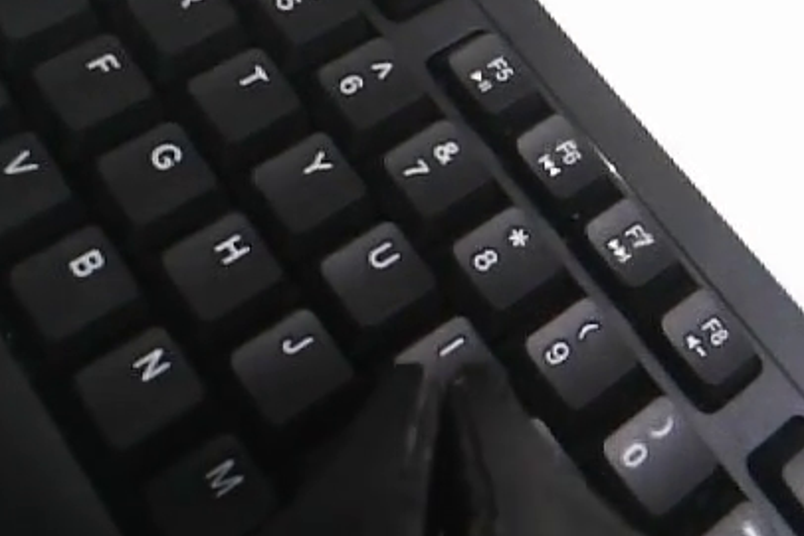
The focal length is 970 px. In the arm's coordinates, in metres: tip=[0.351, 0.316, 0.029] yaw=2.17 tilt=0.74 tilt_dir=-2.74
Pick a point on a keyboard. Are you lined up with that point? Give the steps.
Keyboard: at (197, 129)
Spot straight below the gripper: (406, 501)
Gap right in the image ≈ -0.035 m
Gap up in the image ≈ 0.058 m
Image right, in the arm's axes = (cos(yaw), sin(yaw)) = (cos(2.17), sin(2.17)) = (-0.564, 0.826)
Image up, in the arm's axes = (-sin(yaw), cos(yaw)) = (-0.826, -0.564)
Move = gap right × image right + gap up × image up = -0.035 × (-0.564, 0.826) + 0.058 × (-0.826, -0.564) = (-0.028, -0.062) m
Goal = tip + move = (0.351, 0.316) + (-0.028, -0.062) = (0.323, 0.254) m
Distance to move = √((-0.028)² + (-0.062)²) = 0.068 m
Lined up (within 0.02 m)? 0.068 ≥ 0.02, so no
